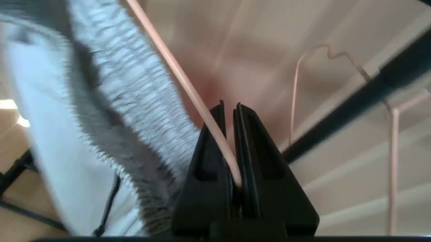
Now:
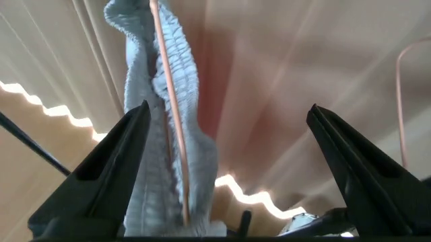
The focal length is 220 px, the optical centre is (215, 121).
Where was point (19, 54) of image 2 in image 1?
out of view
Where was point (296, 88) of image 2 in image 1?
[231, 79]
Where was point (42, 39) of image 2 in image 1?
out of view
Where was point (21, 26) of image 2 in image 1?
out of view
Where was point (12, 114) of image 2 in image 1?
out of view
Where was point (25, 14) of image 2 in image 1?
out of view
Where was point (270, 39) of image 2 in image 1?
[207, 28]
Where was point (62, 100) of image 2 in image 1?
out of view
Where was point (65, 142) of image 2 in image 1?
out of view
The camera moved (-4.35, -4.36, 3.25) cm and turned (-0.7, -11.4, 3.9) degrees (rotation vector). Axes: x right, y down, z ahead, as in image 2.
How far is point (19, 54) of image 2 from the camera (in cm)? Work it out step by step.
Same point in image 1: out of view, so can't triangulate
Estimated depth ≈ 67.2 cm
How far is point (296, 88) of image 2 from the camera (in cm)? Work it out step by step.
Same point in image 1: (231, 79)
Lens distortion: small
Corrected for the turn = (231, 79) rotated by (0.7, 11.4, -3.9) degrees = (273, 72)
Shift in x = 273 − 296 = -23 px
Pixels from centre = 273 − 215 = 58 px
Depth = (focal length × move right − pixels from centre × move ahead) / shift = (220 × (-4.35) − 58 × 3.25) / (-23) = (-957 − 188.5) / (-23) = -1145.5 / (-23) = 49.8 cm
